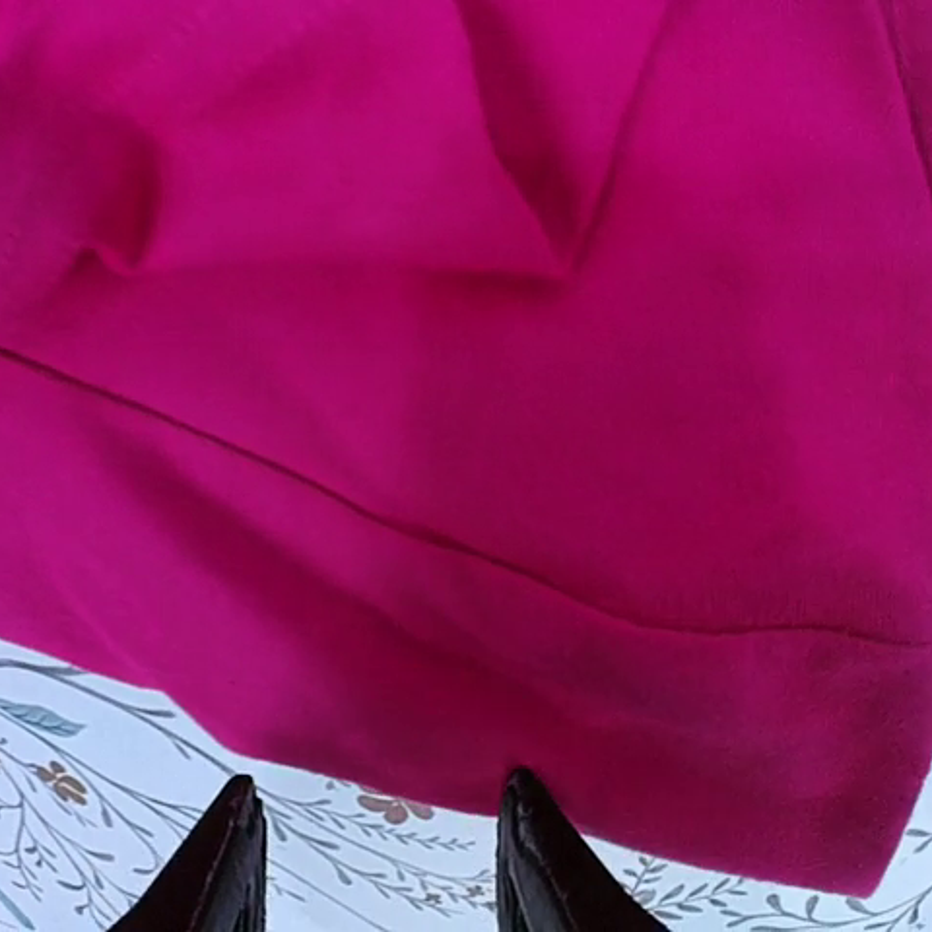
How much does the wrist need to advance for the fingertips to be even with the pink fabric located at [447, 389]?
~1.4 cm
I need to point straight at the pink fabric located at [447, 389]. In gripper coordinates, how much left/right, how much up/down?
right: 0.8 cm and up: 6.1 cm
